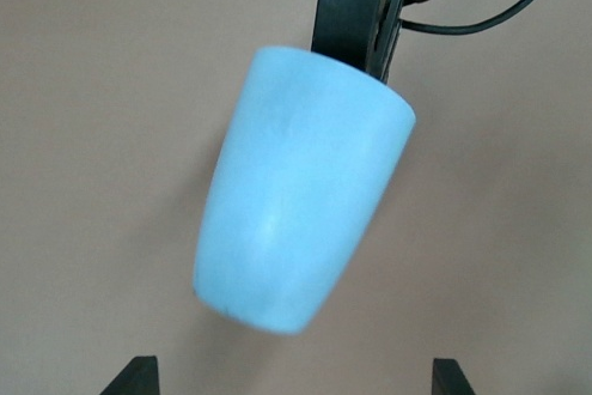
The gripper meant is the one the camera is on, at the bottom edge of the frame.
Relative to my fingertips, how far to the side is the light-blue cup at pixel column 316, row 139?
0.7 centimeters right
Teleop check — nudging the hand 2.3 centimeters forward, would it still be short of the light-blue cup at pixel column 316, row 139?
yep
